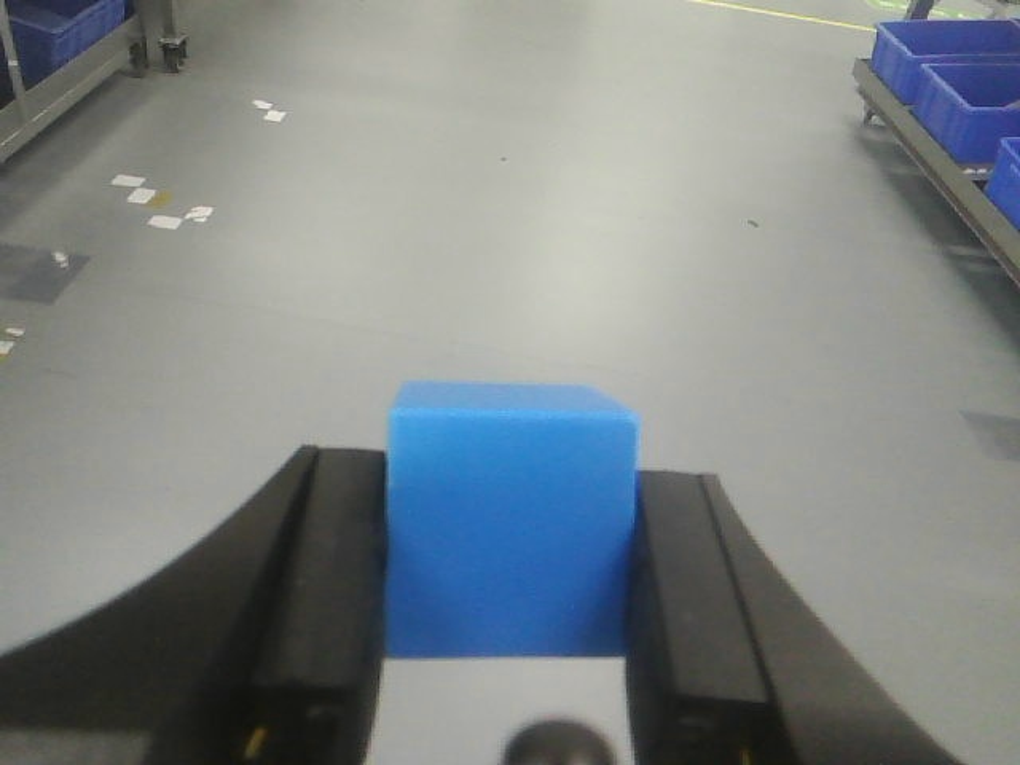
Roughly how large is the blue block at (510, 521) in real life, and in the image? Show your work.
Physical size ≈ 4.2 cm
Endpoints: (509, 655), (513, 386)
Size in the image = √((513 − 509)² + (655 − 386)²) = 269 px
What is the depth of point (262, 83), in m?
2.438
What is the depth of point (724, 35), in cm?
343.3
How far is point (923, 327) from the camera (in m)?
1.886
